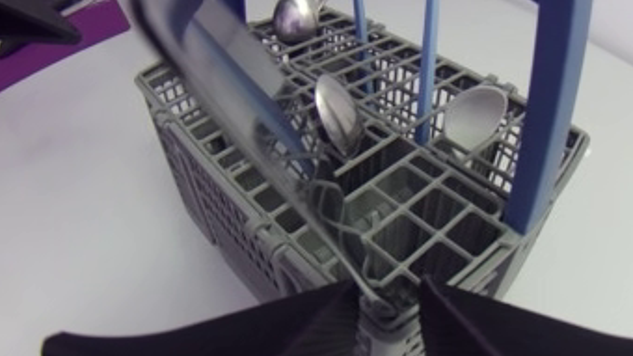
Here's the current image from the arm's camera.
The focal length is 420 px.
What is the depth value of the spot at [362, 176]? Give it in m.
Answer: 0.170 metres
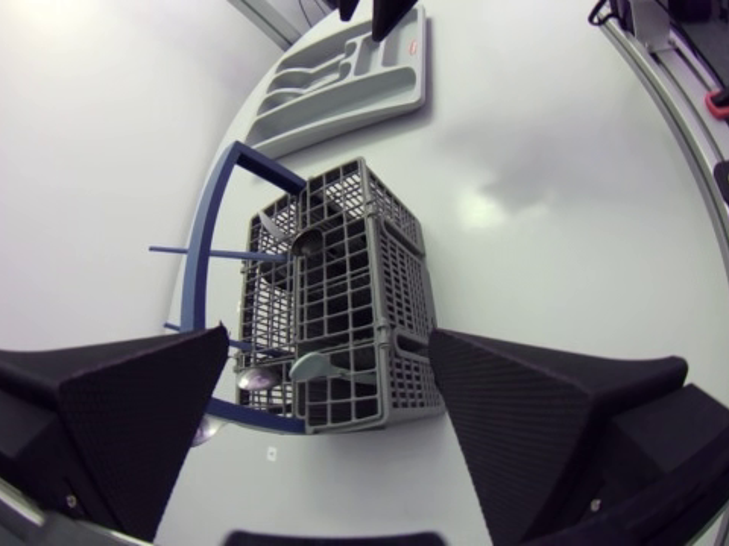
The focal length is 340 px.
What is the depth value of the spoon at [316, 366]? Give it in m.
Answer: 0.223 metres
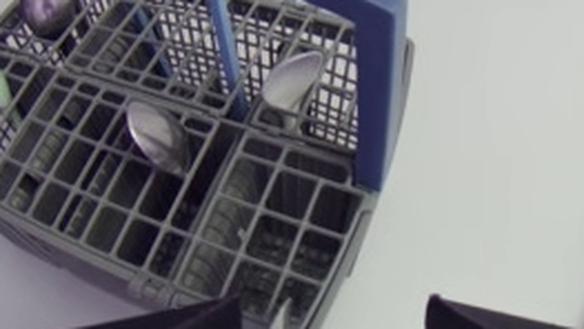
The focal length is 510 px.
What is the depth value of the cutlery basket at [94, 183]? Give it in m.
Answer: 0.195 metres
